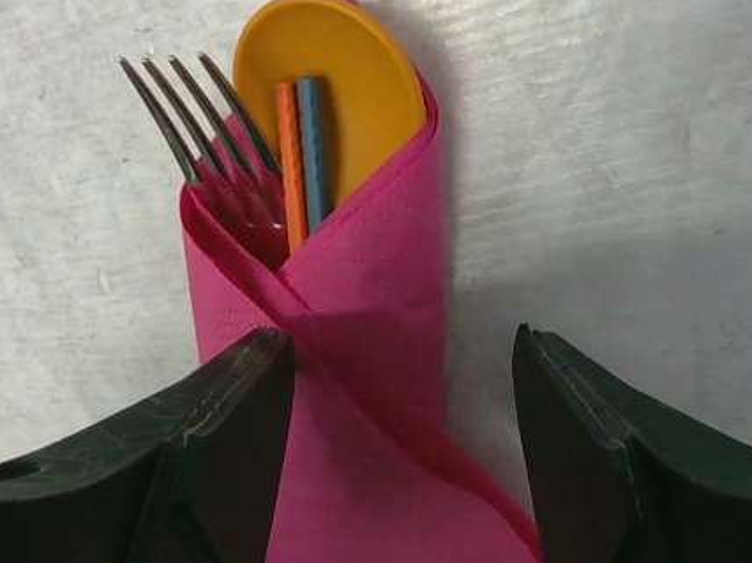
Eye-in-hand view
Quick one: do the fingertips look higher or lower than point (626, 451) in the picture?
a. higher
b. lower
a. higher
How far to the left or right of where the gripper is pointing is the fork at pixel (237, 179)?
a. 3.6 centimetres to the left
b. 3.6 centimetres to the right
a. 3.6 centimetres to the left
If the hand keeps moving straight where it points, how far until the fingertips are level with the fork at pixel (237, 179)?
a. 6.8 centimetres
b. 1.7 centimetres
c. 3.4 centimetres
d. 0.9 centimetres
c. 3.4 centimetres
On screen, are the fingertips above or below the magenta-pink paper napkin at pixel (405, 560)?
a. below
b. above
b. above
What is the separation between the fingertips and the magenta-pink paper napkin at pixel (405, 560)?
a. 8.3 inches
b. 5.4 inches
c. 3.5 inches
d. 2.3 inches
d. 2.3 inches
